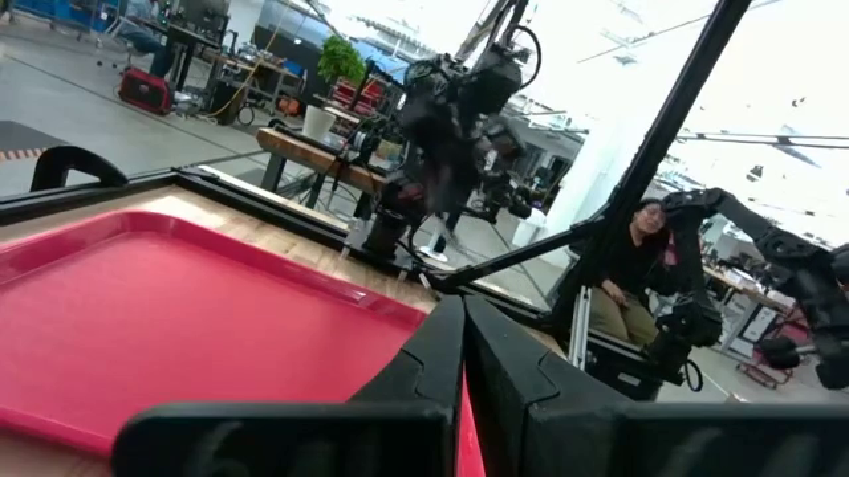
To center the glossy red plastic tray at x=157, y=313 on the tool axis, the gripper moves 26.7 centimeters to the left and 14.6 centimeters down.
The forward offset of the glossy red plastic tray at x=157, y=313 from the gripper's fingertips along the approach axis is 25.8 centimeters.
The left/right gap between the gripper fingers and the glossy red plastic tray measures 26.7 centimeters to the left.
